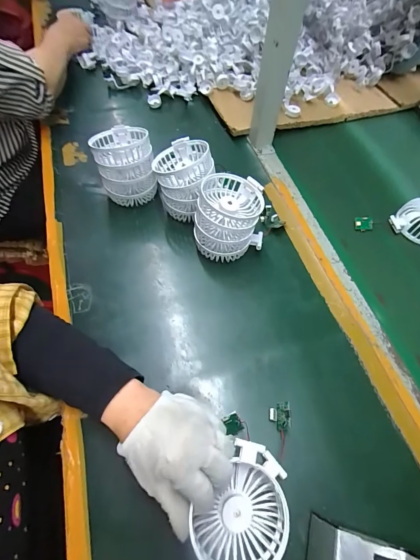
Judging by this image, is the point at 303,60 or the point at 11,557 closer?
the point at 11,557

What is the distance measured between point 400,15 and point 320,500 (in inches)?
38.80

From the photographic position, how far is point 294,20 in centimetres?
42.1

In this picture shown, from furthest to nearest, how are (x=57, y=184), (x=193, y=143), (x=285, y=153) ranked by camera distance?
(x=285, y=153) > (x=57, y=184) > (x=193, y=143)

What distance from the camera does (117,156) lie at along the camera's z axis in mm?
456

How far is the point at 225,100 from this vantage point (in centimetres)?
65.6

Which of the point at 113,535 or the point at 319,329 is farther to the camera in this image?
the point at 319,329

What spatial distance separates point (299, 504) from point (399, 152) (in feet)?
2.674

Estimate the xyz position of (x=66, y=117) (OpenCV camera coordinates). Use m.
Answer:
(-0.286, -0.325, 0.610)

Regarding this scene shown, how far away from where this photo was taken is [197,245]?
47.3cm

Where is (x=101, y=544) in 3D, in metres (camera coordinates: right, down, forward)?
(-0.109, 0.268, 0.302)

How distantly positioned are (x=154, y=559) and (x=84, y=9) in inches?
43.94

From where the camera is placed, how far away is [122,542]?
12.04 inches

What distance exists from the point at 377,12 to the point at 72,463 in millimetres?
1059

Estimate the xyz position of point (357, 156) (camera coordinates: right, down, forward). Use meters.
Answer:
(0.306, -0.256, 0.614)

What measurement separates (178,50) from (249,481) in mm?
796

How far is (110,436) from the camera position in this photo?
1.134 feet

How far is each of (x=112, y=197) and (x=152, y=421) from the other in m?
0.378

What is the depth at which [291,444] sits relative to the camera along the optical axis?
0.342 meters

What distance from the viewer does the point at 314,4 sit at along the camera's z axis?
76.0cm

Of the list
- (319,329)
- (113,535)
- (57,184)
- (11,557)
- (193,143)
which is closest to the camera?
(11,557)

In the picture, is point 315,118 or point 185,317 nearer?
point 185,317

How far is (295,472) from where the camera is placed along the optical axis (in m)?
0.326
